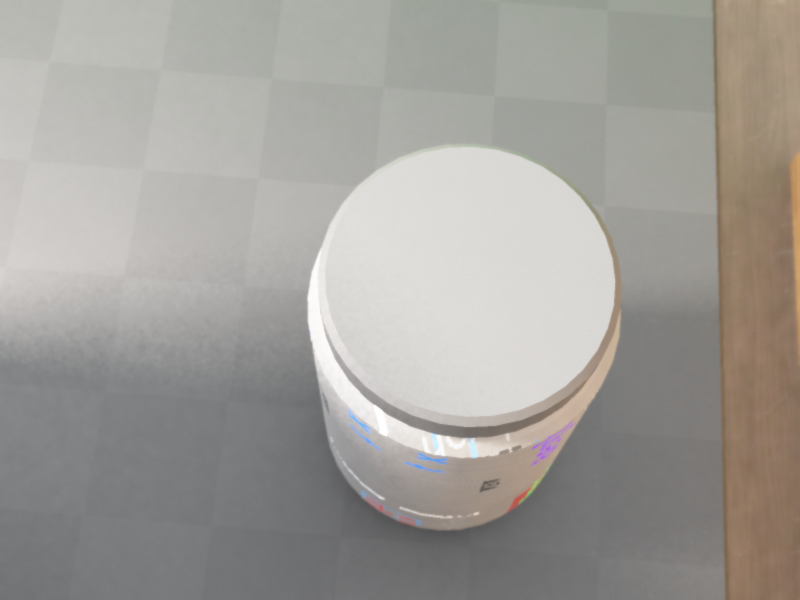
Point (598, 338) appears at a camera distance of 282 millimetres.
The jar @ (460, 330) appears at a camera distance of 282 millimetres.
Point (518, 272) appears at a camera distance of 288 millimetres.
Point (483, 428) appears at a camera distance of 278 millimetres.
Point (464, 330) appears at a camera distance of 282 millimetres.
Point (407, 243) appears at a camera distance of 290 millimetres.
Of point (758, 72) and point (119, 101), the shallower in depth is point (119, 101).
